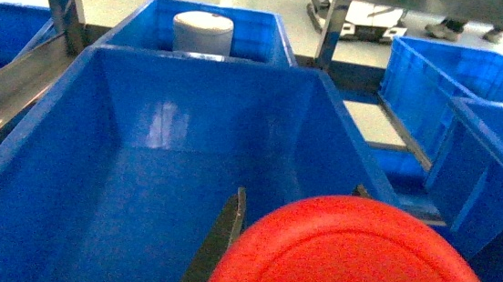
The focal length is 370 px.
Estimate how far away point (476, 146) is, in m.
0.520
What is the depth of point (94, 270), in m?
0.416
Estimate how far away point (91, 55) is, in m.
0.499
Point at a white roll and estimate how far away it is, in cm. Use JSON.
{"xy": [204, 33], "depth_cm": 83.0}
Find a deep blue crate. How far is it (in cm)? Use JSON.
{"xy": [128, 175], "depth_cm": 55.1}
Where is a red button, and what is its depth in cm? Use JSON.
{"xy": [347, 274], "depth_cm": 7.1}
